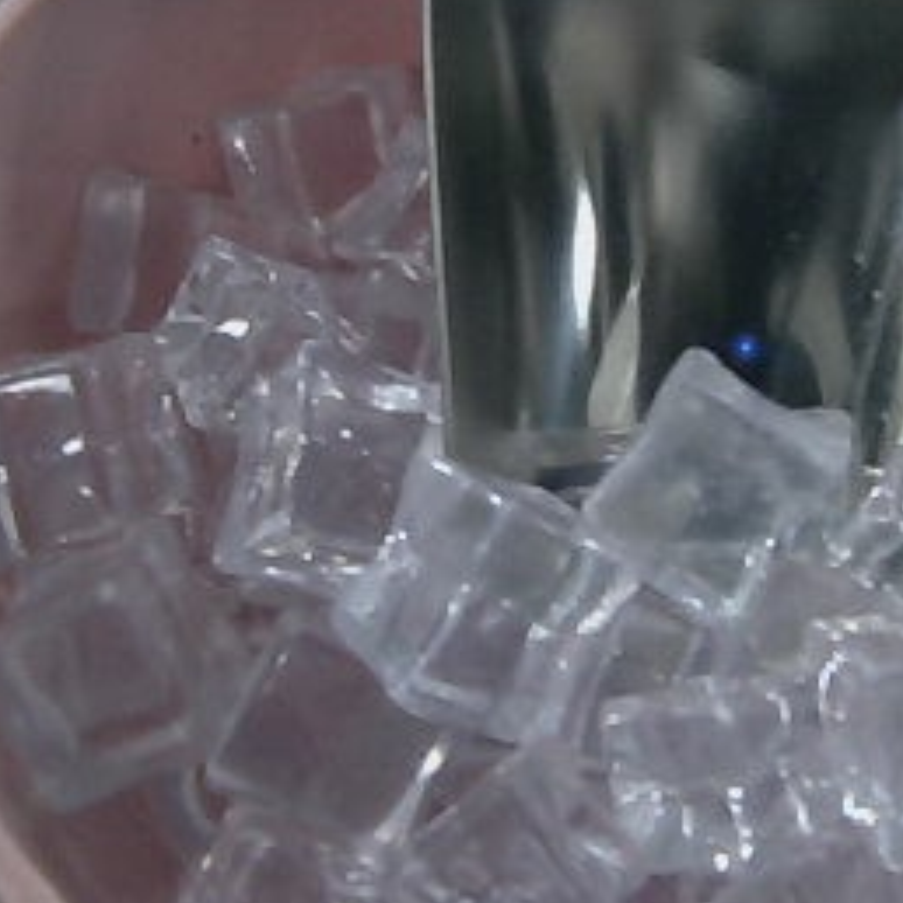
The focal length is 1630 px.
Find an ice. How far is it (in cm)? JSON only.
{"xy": [64, 449], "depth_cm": 18.9}
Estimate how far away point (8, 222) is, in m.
0.20
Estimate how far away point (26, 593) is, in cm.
18.1
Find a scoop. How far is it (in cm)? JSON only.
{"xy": [719, 141], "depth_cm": 20.2}
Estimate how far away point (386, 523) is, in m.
0.20
